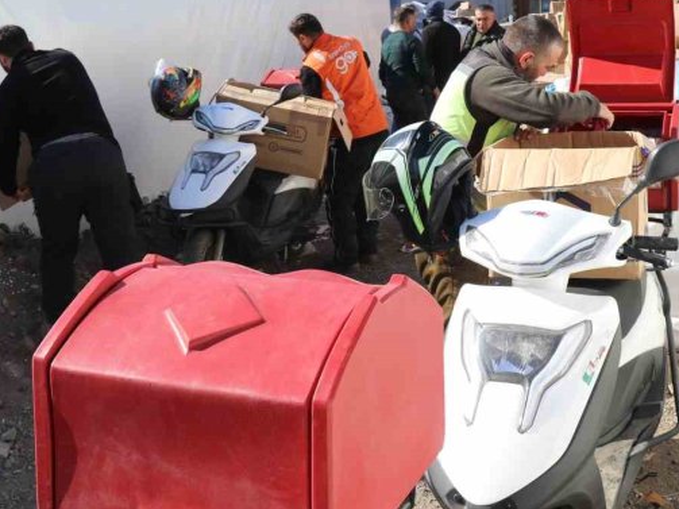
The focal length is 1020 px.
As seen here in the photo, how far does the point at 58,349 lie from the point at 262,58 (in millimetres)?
7514

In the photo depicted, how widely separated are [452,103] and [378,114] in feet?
8.72

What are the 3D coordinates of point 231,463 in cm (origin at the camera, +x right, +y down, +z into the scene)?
(-17, 33, 163)

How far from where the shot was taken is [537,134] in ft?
12.8

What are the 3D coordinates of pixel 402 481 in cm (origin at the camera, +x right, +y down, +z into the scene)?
(11, 40, 185)

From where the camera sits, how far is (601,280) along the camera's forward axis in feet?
10.9

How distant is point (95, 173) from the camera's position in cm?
478

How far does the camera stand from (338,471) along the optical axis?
1.60 metres

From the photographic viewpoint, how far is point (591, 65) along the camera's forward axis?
4760 millimetres

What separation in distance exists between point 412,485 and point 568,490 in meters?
0.74

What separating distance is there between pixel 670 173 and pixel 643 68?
93.3 inches

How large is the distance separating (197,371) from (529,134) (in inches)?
100

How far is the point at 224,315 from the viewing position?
172cm

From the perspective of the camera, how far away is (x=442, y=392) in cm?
197

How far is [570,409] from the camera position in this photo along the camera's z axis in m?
2.50

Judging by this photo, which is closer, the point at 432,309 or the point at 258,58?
the point at 432,309

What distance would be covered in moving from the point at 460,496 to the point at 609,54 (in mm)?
3037

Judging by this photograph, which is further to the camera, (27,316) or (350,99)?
(350,99)

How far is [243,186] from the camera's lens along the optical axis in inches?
216

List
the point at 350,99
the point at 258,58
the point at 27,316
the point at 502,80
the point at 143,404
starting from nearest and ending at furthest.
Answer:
the point at 143,404
the point at 502,80
the point at 27,316
the point at 350,99
the point at 258,58

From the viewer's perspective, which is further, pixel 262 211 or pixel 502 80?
pixel 262 211

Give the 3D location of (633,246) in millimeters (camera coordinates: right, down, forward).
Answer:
(852, -23, 2930)

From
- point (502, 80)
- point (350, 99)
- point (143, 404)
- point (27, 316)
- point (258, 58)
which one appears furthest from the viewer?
point (258, 58)
